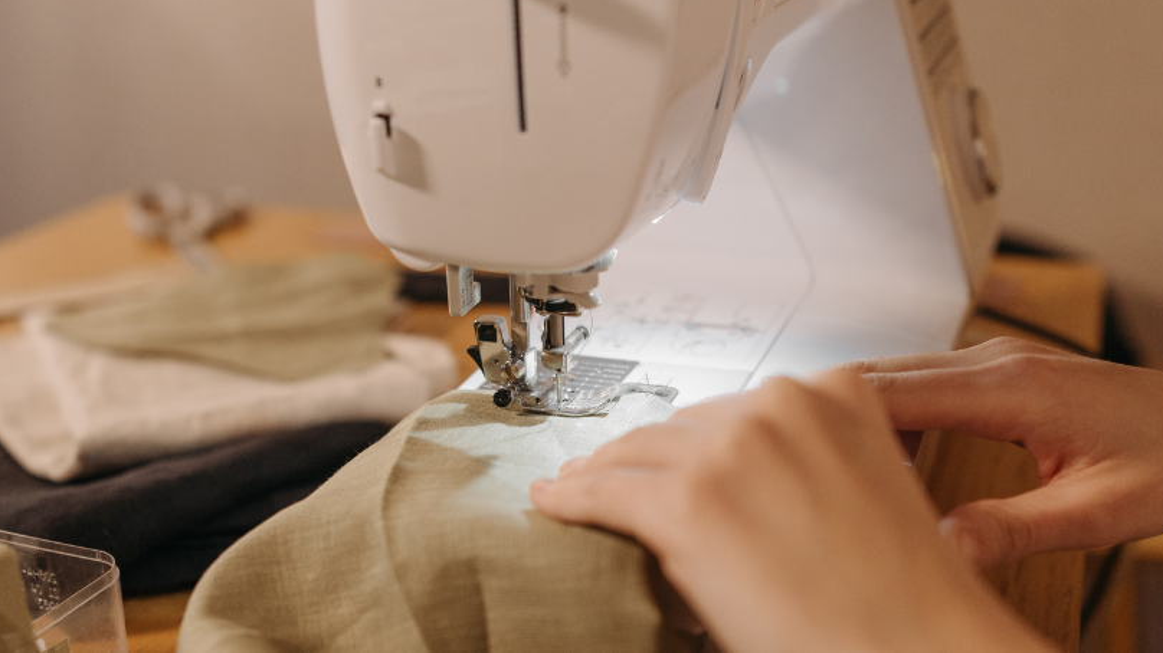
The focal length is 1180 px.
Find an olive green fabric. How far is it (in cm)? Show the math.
Position in the image: (255, 320)
Edge pixels: (53, 328), (392, 309)
Size in pixels = sqrt((392 - 53)^2 + (328 - 309)^2) = 340 px
True size: about 16.4 cm
Distance from the camera = focal length * true size / size in pixels = 1180 * 16.4 / 340 = 56.9 cm
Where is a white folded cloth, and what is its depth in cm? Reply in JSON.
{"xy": [154, 397], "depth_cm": 50.0}
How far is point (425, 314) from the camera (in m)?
0.621
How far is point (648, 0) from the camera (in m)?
0.302
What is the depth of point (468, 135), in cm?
32.2
